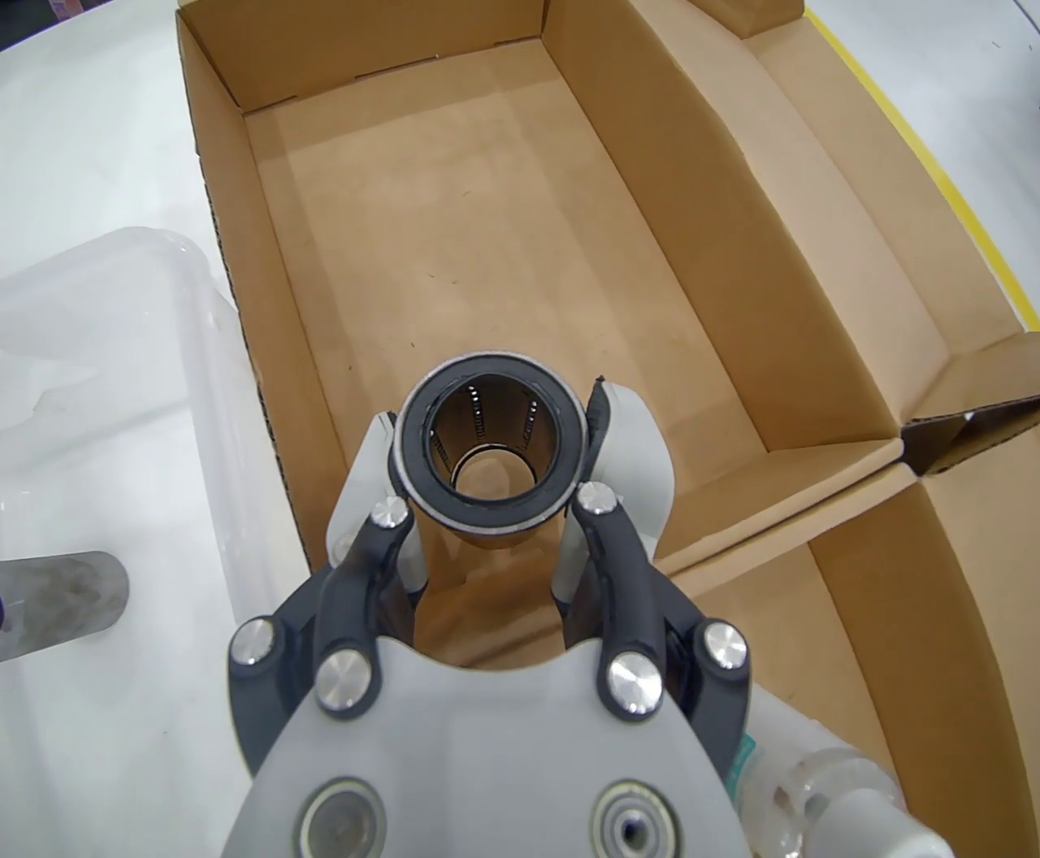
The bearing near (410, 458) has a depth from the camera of 10.5 centimeters.
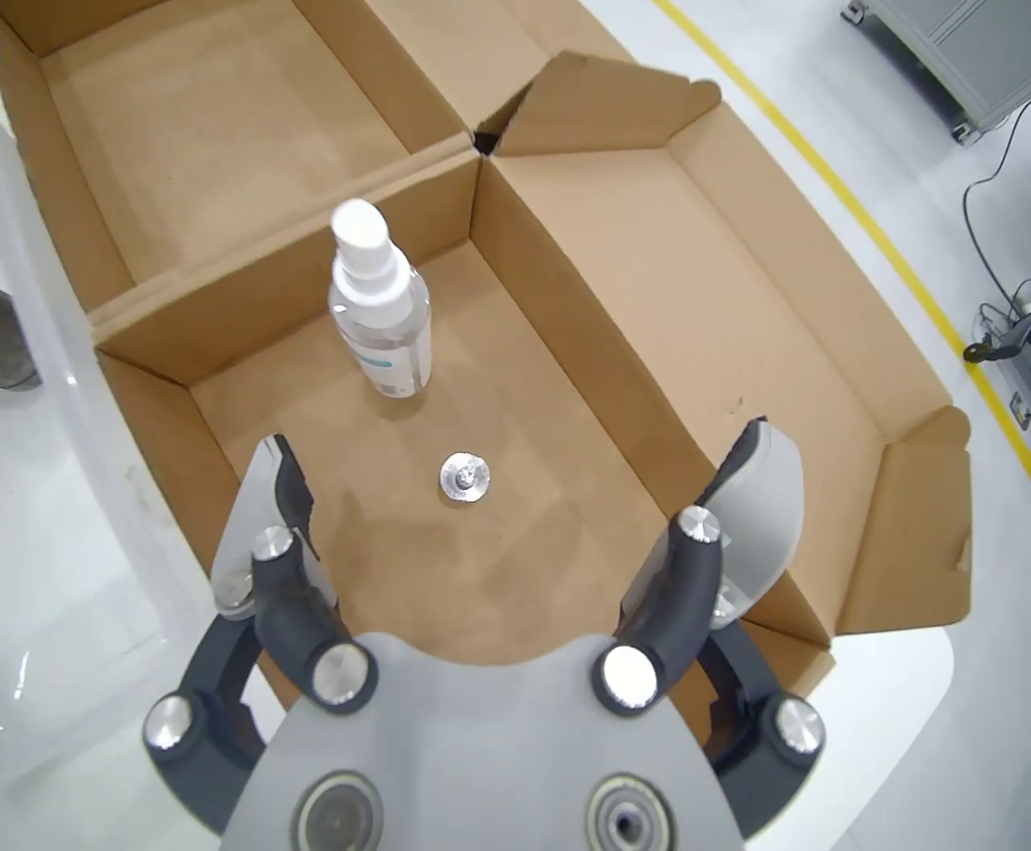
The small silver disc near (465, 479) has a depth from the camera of 23.3 centimeters.
